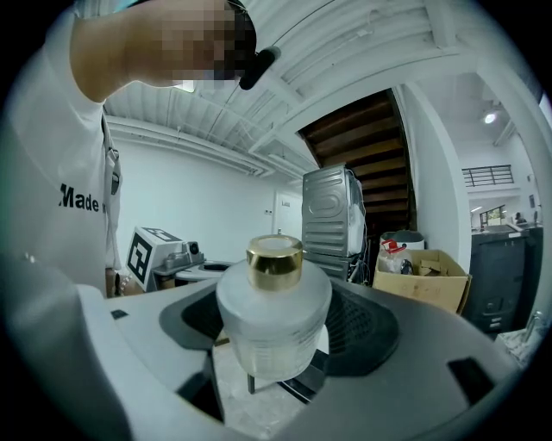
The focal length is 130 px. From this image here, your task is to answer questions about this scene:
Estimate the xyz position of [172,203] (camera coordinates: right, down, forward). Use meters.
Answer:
(-1.697, -0.238, 1.759)

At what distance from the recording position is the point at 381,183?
1671mm

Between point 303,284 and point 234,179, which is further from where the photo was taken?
point 234,179

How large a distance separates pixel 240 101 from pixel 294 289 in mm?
2029

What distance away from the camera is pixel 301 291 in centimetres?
6.1

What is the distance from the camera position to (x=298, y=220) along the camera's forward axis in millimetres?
3602

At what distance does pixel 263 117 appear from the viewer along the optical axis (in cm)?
157.6

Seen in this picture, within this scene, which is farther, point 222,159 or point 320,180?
point 222,159

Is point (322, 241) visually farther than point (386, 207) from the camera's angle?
No

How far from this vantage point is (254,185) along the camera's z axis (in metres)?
2.81

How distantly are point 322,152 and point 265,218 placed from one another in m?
1.79

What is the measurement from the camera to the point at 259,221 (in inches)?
111.02

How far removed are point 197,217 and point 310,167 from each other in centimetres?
249.5

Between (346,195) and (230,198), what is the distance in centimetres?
205.3

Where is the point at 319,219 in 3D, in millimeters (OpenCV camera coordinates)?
(403, 8, 1226)

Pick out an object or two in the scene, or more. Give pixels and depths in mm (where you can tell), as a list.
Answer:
- grey ribbed appliance (333, 220): 1122 mm
- open cardboard box (427, 276)
- frosted glass bottle (274, 313)

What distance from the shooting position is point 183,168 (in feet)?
6.10

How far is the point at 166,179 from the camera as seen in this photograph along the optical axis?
1691mm
